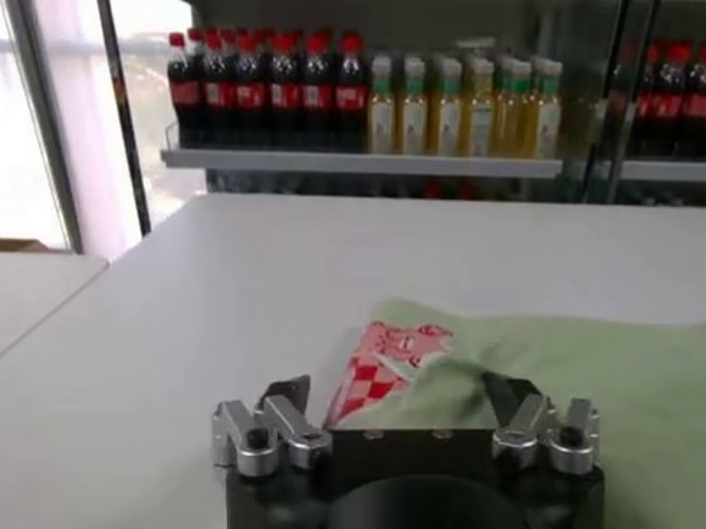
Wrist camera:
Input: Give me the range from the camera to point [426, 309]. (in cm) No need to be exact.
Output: 33
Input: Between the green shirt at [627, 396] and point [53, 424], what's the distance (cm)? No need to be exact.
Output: 30
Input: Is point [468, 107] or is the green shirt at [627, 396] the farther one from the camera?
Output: point [468, 107]
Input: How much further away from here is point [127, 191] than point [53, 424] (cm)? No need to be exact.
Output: 160
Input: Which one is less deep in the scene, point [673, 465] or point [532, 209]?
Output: point [673, 465]
